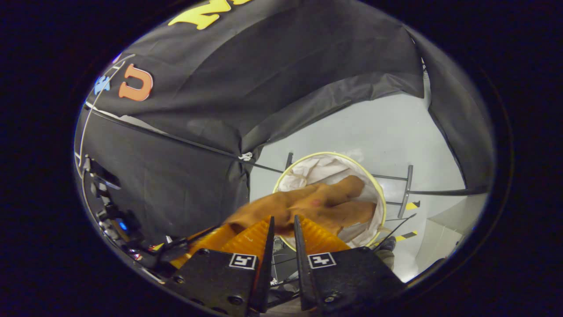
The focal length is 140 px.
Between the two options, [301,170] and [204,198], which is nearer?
[301,170]

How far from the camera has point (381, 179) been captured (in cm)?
64.6

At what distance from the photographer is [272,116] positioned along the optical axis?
1.115 m

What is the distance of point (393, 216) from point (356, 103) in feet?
2.799

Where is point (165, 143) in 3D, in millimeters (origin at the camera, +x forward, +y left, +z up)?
(708, 806, 142)

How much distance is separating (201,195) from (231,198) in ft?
1.006

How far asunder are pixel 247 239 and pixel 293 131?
1170 millimetres

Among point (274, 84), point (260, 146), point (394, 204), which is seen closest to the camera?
point (394, 204)

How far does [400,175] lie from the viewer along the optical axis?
0.564 metres

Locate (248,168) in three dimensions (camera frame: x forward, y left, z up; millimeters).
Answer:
(1359, 334, -72)

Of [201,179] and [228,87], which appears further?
[201,179]

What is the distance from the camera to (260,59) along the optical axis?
490 mm

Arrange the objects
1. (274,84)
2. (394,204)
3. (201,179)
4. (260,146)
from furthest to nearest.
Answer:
1. (260,146)
2. (201,179)
3. (274,84)
4. (394,204)

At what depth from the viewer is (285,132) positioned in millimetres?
1234

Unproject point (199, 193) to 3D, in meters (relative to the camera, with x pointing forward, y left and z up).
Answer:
(1.027, 0.715, -0.306)

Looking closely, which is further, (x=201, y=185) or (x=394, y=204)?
(x=201, y=185)

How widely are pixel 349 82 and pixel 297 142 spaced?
0.685 m

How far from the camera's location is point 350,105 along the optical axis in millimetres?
849

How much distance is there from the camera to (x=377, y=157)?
26.91 inches

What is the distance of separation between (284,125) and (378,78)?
0.883 meters

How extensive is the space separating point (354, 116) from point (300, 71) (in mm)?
489

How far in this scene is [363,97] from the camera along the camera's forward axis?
74.5cm

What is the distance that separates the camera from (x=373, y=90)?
0.665 m
